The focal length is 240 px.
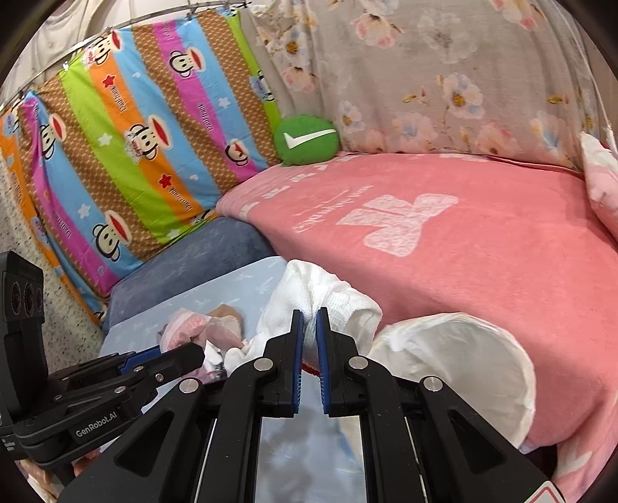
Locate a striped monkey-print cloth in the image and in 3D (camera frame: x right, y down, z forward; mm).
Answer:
(135,147), at (-742, -479, 731)

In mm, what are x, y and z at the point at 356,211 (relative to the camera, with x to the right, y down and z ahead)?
(115, -121, 580)

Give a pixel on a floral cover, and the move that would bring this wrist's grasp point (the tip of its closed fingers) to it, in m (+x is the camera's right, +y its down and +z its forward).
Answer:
[444, 77], offset (0.459, -0.661, 0.412)

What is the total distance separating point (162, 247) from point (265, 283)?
76.1cm

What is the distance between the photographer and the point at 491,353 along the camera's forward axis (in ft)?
0.838

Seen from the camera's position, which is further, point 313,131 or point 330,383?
point 313,131

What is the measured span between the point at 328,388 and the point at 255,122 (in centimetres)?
131.0

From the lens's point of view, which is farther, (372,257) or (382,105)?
(382,105)

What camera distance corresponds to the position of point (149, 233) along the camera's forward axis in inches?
36.01

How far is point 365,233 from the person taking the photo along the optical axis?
18.96 inches

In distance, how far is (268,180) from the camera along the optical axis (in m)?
1.096

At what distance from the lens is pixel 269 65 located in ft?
3.132

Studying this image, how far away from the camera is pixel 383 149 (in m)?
1.026

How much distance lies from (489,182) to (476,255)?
33.9cm

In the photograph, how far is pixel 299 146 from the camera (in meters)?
1.156

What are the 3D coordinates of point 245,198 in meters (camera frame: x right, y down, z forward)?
(-0.281, -0.266, 0.986)

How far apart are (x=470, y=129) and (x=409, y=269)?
0.676 meters

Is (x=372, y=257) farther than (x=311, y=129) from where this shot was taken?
No

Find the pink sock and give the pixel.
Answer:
(189,325)

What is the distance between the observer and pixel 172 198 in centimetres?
93.7
